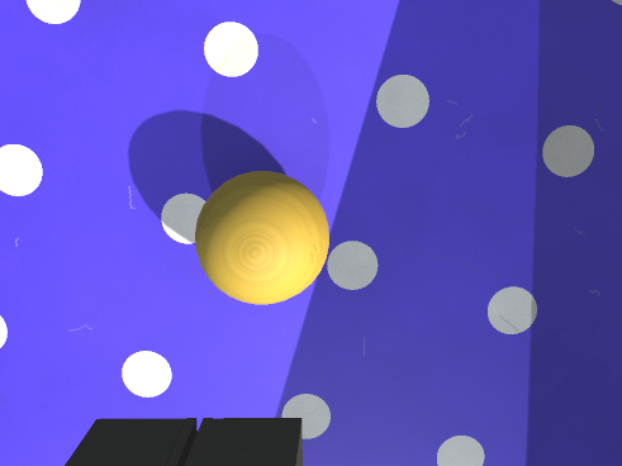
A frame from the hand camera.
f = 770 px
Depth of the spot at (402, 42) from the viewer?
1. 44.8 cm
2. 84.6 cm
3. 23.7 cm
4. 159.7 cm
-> 3.
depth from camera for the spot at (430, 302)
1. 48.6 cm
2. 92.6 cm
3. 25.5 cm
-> 3.
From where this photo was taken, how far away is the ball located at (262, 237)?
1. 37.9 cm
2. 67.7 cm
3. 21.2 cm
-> 3.
